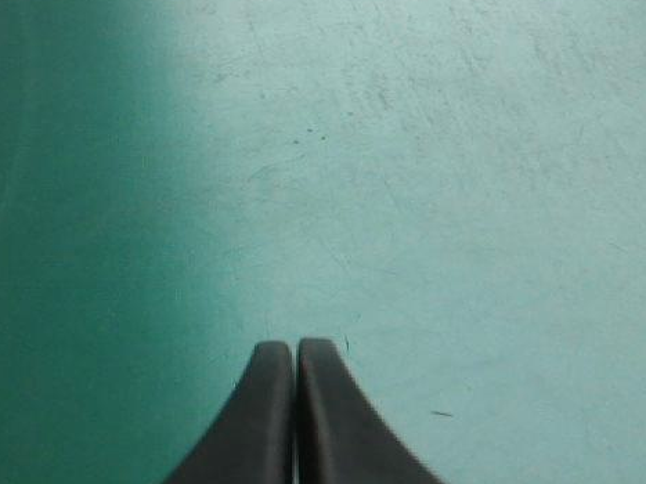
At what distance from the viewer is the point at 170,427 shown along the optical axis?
283 mm

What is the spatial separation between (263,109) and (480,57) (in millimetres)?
146

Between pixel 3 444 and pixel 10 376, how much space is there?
3.0cm

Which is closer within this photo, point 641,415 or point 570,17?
point 641,415

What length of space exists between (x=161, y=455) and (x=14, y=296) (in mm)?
108

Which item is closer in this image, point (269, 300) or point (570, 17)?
point (269, 300)

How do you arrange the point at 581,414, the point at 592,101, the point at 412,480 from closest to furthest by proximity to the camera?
the point at 412,480 → the point at 581,414 → the point at 592,101

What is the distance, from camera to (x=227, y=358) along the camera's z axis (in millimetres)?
303

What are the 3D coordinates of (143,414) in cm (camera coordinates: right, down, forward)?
(-7.5, 7.2, 28.6)

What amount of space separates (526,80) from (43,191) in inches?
11.44

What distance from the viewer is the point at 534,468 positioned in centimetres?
28.1

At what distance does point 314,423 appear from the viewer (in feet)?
0.297

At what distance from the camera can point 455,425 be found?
0.950 ft

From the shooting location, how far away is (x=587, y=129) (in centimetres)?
40.1

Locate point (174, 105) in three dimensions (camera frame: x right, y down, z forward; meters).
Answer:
(-0.088, -0.082, 0.402)

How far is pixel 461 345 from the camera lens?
12.27 inches

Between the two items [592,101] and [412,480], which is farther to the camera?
[592,101]

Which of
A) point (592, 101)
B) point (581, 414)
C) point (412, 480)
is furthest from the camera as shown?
point (592, 101)

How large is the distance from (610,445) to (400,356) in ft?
0.292

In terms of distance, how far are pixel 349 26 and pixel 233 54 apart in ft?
0.270

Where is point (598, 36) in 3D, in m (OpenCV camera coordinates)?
(0.180, -0.135, 0.455)

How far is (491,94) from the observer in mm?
417

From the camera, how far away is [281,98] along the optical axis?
40.9 cm
